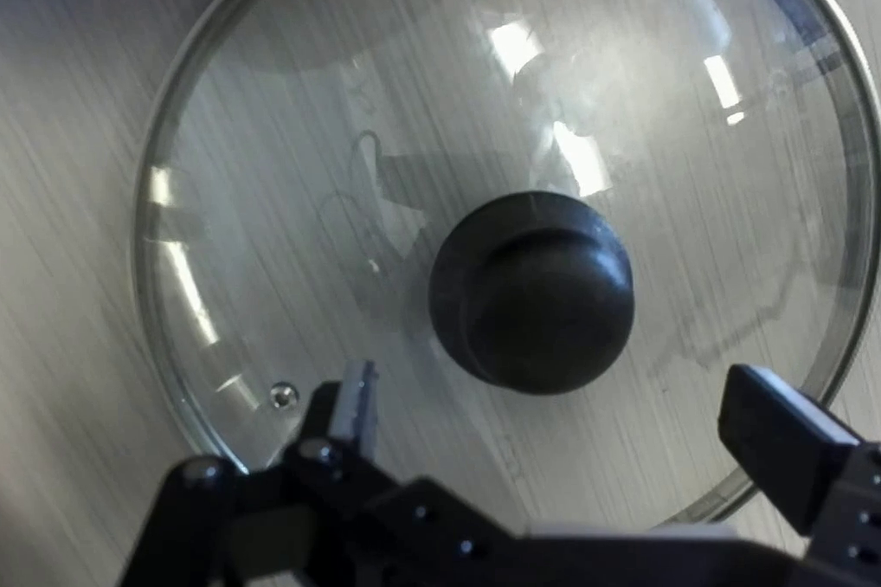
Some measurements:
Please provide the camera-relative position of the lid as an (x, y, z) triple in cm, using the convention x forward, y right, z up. 18.0, 2.8, 3.3
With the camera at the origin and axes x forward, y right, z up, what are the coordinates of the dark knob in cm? 15.9, 2.6, 0.9
